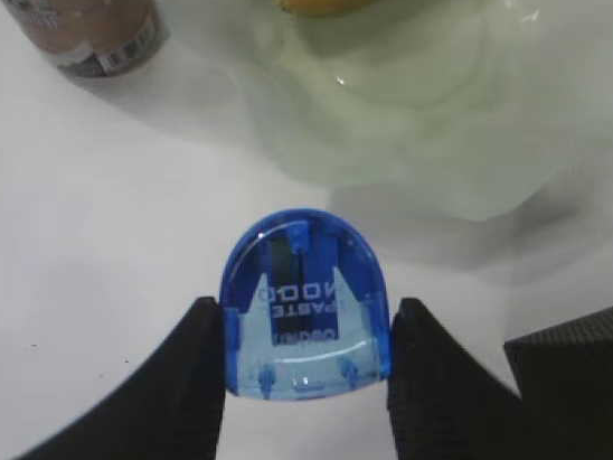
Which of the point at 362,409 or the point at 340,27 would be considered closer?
the point at 362,409

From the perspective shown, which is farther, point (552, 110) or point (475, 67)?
point (475, 67)

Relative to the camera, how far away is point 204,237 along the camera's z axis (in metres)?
0.245

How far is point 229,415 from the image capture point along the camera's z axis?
0.232 metres

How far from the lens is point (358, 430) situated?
23.5 cm

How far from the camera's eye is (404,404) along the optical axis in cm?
10.8

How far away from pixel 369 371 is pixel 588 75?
7.68 inches

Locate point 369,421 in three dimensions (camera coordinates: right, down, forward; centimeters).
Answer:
(2.7, 8.0, 23.6)

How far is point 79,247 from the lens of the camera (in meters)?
0.239

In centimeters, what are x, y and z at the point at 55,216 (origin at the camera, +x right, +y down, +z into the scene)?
(-10.9, -0.6, 24.1)

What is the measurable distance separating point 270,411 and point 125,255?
0.296 feet

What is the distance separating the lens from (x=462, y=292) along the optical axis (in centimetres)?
25.0

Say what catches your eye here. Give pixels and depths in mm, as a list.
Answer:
- blue pencil sharpener (307, 303): 116 mm

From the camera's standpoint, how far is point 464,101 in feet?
0.874

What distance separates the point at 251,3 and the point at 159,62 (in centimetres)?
5.2

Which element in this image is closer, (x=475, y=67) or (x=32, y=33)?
(x=32, y=33)

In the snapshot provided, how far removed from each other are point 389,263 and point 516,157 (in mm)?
71

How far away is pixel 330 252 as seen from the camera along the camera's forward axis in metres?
0.117
